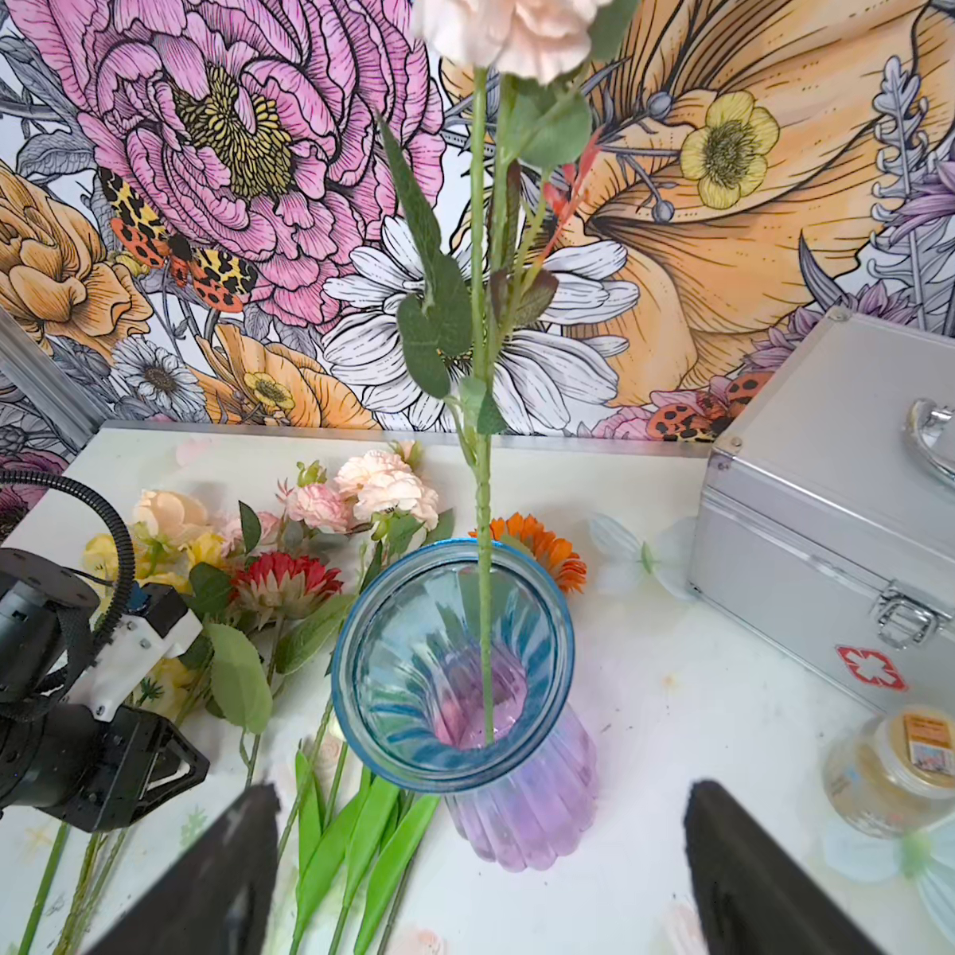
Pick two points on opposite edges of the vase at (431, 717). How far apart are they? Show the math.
Physical size ≈ 8.8 cm
Opposite edges: (343, 734), (568, 691)
Apparent size = √((568 − 343)² + (734 − 691)²) = 229 px
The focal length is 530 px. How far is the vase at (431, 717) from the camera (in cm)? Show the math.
Distance = focal length × physical size ÷ apparent size = 530 × 8.8 ÷ 229 = 20.4 cm
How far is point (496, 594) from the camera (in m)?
0.246
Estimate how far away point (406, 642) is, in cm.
25.1
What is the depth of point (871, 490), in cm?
28.6
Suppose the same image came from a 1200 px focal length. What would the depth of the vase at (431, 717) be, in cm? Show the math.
Distance = focal length × physical size ÷ apparent size = 1200 × 8.8 ÷ 229 = 46.1 cm
